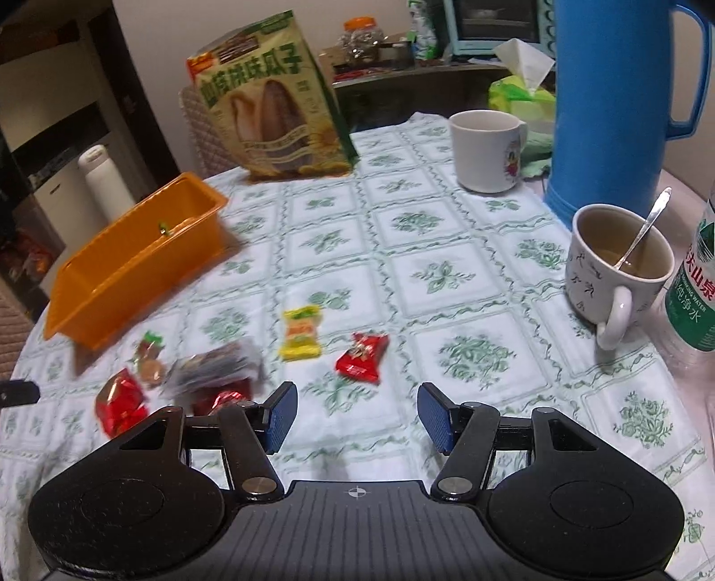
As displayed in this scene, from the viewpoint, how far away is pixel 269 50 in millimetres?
314

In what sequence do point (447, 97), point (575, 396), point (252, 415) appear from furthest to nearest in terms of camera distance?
1. point (447, 97)
2. point (575, 396)
3. point (252, 415)

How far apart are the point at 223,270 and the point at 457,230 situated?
25.8cm

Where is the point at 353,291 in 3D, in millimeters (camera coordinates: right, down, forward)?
(-4, -15, 292)

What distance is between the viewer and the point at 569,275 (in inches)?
8.49

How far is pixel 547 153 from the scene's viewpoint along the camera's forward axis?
37.5 cm

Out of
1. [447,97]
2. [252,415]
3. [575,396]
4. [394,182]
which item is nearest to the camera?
[252,415]

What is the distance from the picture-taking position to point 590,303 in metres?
0.20

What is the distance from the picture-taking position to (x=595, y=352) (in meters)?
0.20

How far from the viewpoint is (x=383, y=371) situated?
0.763 feet

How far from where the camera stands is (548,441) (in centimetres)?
6.6

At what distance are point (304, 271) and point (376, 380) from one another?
144mm

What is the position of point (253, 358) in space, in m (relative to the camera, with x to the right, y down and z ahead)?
(-0.078, 0.037, 0.241)

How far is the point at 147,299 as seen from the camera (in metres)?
0.34

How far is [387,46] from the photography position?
0.79m

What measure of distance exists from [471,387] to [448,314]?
6.5 cm

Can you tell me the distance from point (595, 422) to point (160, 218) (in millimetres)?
586

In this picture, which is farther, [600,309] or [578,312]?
[578,312]

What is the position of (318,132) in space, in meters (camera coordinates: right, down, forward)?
(-0.053, -0.239, 0.408)

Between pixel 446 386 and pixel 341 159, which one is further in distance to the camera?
pixel 341 159

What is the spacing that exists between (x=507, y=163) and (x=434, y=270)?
162 mm

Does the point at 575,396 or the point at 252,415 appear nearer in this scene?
the point at 252,415

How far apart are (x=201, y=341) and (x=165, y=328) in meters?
0.06
